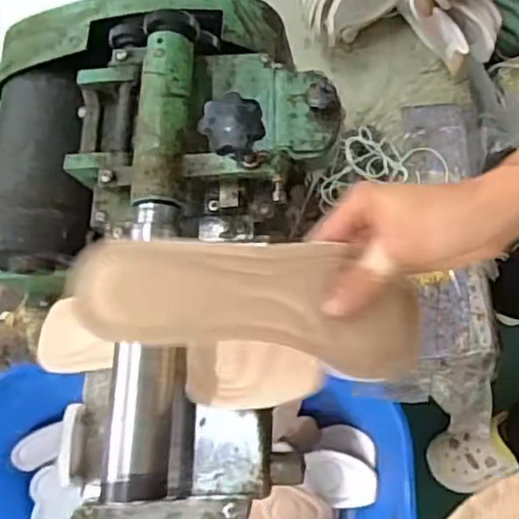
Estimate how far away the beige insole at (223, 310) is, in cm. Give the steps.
Opposite edges: (70, 273), (417, 325)
Actual size ≈ 18.9 cm
Apparent size = √((417 - 70)² + (325 - 273)²) = 351 px
Focal length ≈ 620 px
Depth = focal length × actual size / apparent size = 620 × 18.9 / 351 = 33.4 cm
